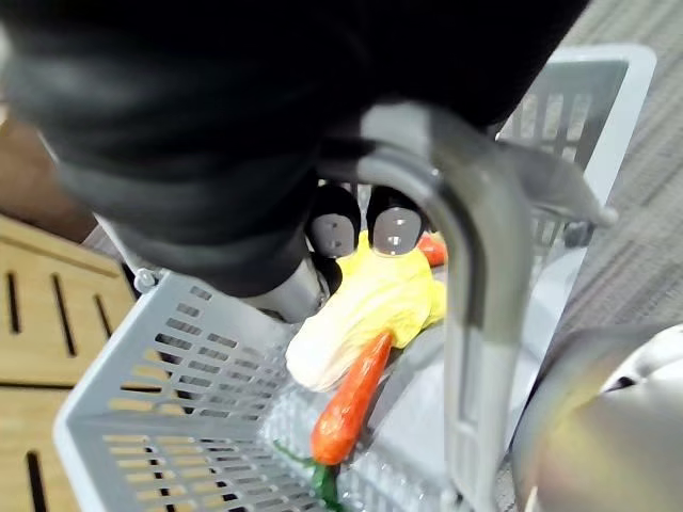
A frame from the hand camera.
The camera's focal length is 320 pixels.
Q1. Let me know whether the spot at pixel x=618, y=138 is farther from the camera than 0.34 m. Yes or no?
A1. No

